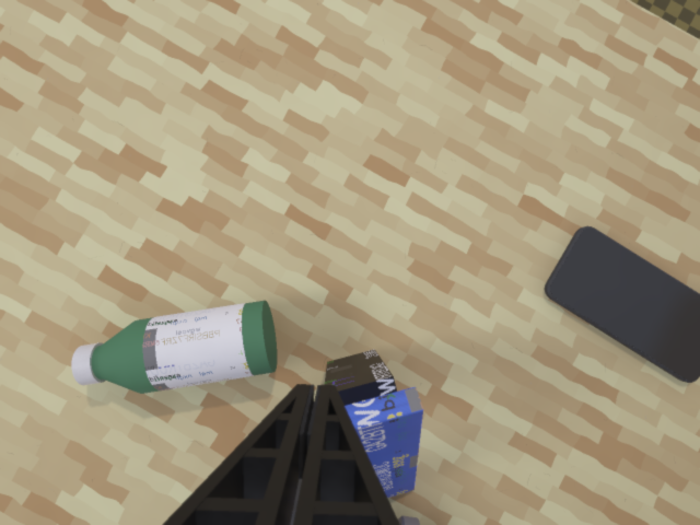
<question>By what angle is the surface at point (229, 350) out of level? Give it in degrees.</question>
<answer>8</answer>
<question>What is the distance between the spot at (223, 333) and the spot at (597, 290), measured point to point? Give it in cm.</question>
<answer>30.9</answer>
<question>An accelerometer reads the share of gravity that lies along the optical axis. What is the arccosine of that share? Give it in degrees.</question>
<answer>5</answer>
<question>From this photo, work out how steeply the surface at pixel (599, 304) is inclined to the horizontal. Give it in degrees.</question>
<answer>0</answer>
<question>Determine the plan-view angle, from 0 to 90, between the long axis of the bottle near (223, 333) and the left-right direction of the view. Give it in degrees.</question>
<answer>9</answer>
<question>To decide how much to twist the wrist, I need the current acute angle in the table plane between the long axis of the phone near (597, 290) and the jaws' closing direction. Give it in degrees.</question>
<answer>31</answer>
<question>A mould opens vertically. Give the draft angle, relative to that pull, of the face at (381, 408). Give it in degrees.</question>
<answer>57</answer>
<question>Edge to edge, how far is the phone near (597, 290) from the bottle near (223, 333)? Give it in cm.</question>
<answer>23.5</answer>
